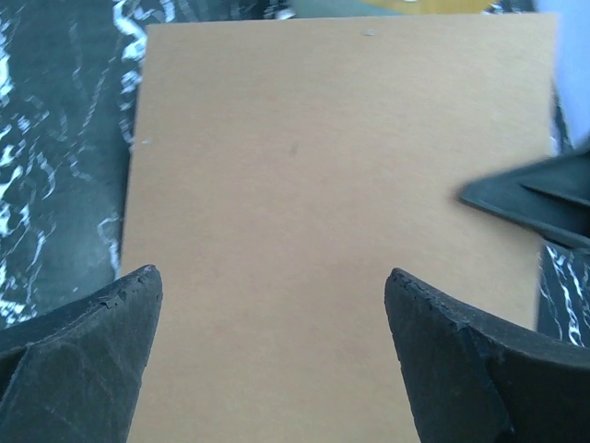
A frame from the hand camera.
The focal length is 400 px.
Operator: How far back from the lens is pixel x=123, y=154, in centimeters? Roughly is fine. Number only.
Robot: 37
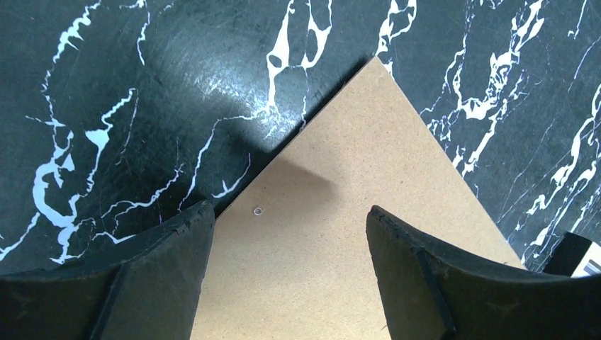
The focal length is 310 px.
Operator: How far back from the lens is pixel x=509, y=102, in centimeters? Roughly is fine. Number only.
Robot: 21
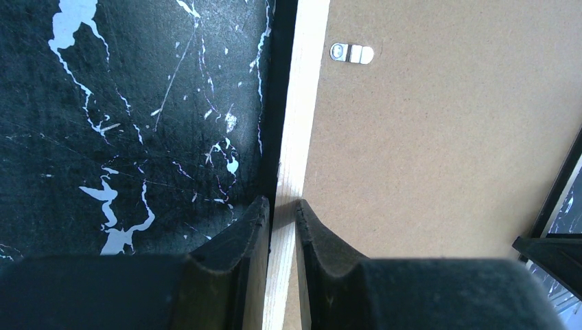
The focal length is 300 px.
Operator: How far back from the lens is pixel x=156, y=110, in centimeters? Roughly is fine. Number only.
Robot: 12
